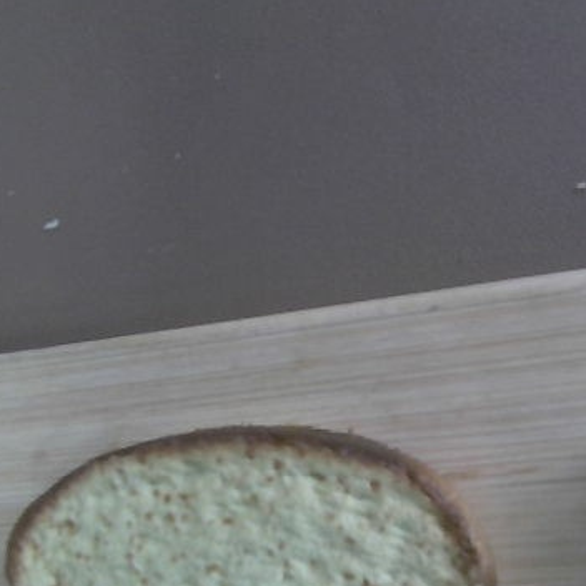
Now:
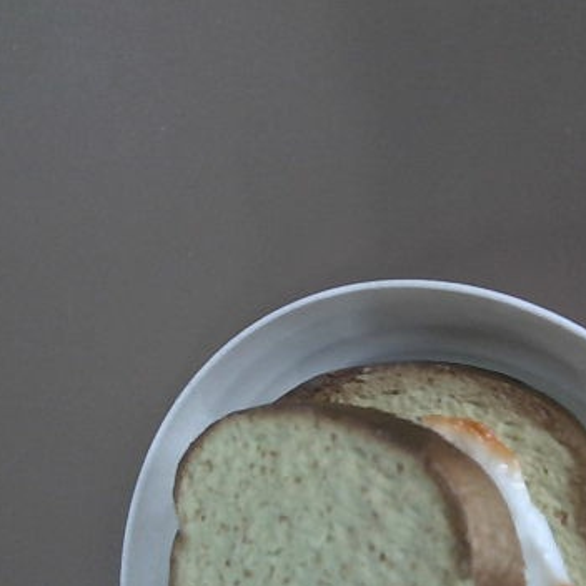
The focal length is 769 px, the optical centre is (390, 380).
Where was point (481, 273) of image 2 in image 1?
out of view
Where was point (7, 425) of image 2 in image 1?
out of view
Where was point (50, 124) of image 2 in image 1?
out of view
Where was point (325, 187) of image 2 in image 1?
out of view
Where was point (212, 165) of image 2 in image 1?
out of view
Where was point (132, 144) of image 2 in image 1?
out of view
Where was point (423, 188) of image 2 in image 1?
out of view
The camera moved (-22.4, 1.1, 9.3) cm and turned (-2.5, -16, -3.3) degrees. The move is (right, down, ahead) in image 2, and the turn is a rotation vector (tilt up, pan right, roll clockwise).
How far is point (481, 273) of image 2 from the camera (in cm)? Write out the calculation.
Match in image 1: out of view, so can't triangulate
Depth by eye ~ 21.6 cm
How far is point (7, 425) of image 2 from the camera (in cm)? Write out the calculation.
Match in image 1: out of view, so can't triangulate
Depth by eye ~ 32.2 cm
